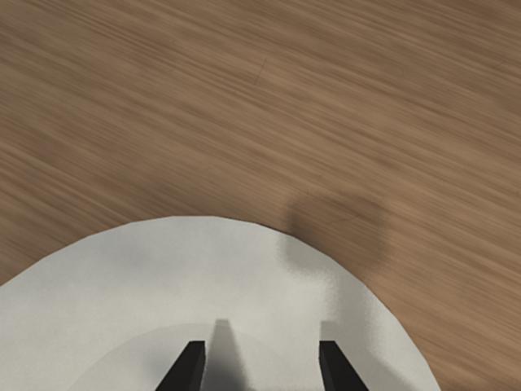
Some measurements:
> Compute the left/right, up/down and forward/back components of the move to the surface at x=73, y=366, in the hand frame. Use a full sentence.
In gripper coordinates, the offset from the fingertips to the surface at x=73, y=366 is 0.089m to the left, 0.024m down and 0.018m forward.
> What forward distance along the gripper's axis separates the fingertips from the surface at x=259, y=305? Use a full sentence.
The remaining forward travel before the fingers are even with the surface at x=259, y=305 is 0.038m.
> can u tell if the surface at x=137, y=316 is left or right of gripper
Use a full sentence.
Relative to my fingers, the surface at x=137, y=316 is on my left.
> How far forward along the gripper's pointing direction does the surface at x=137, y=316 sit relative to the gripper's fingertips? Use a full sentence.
The remaining forward travel before the fingers are even with the surface at x=137, y=316 is 0.032m.
